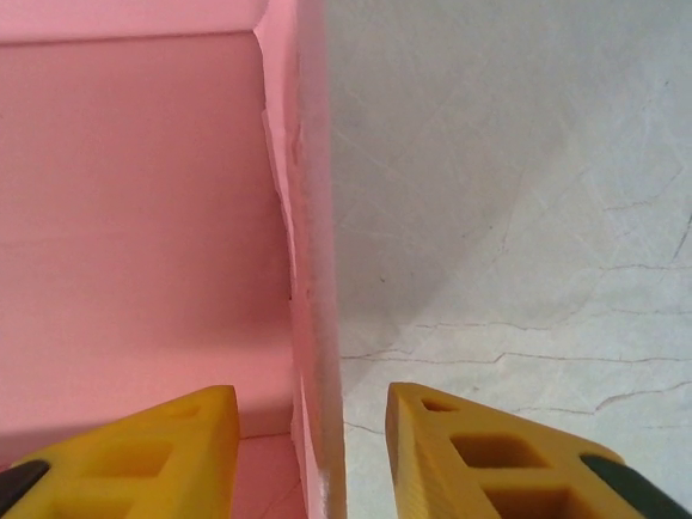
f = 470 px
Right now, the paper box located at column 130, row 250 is 5.5cm from the gripper tips.
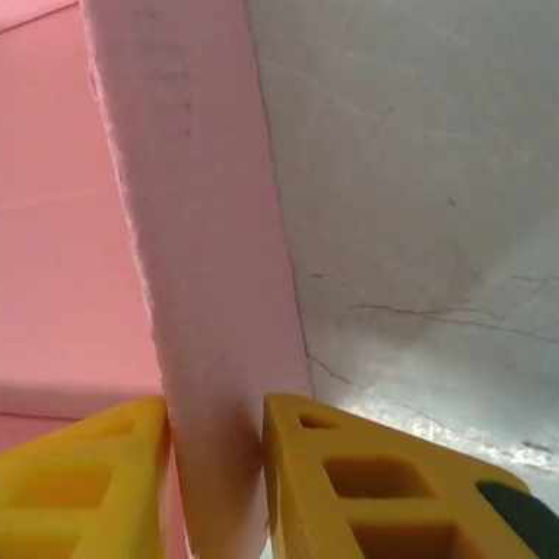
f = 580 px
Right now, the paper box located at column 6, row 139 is 8.6cm from the gripper tips.
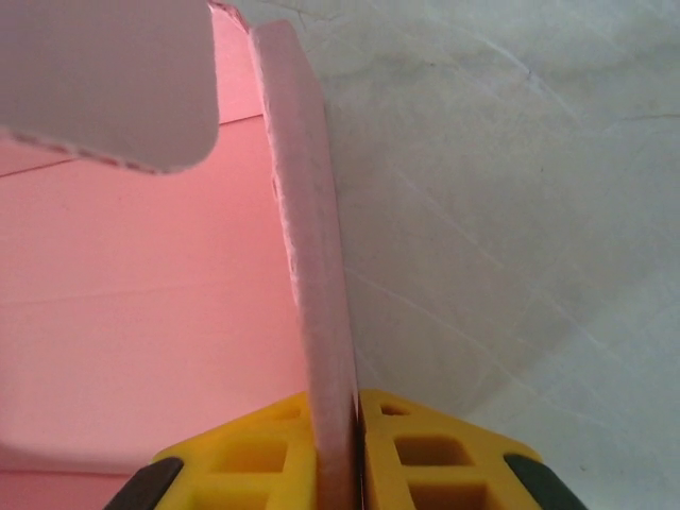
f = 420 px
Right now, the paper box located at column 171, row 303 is 6.1cm from the gripper tips.
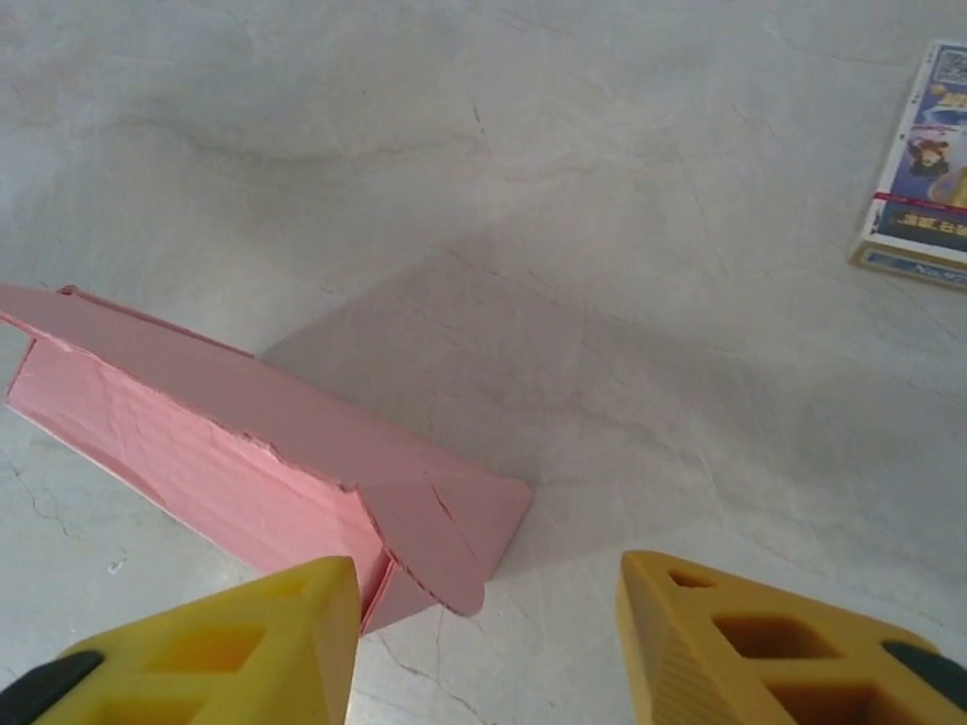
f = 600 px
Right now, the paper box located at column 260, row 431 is 6.1cm from the gripper tips.
